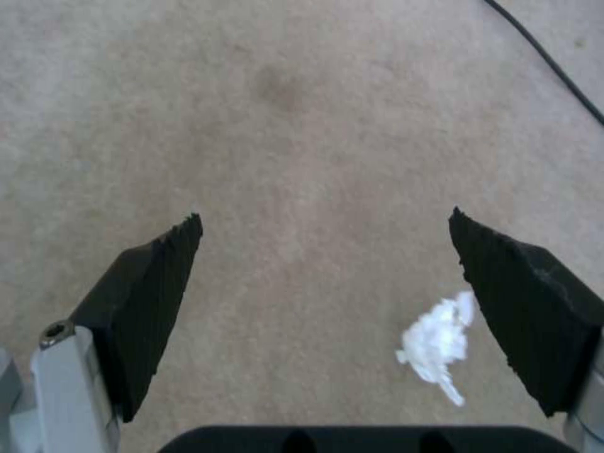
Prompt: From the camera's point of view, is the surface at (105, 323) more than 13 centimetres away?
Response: No.

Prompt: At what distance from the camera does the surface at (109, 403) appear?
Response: 7.3 centimetres, roughly.

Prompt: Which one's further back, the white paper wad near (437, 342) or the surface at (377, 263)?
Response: the surface at (377, 263)

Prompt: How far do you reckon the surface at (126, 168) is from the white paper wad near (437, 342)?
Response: Roughly 35.8 centimetres.

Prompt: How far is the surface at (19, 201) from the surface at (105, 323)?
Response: Around 37.4 centimetres.

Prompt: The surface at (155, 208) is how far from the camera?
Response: 33.9 centimetres from the camera.

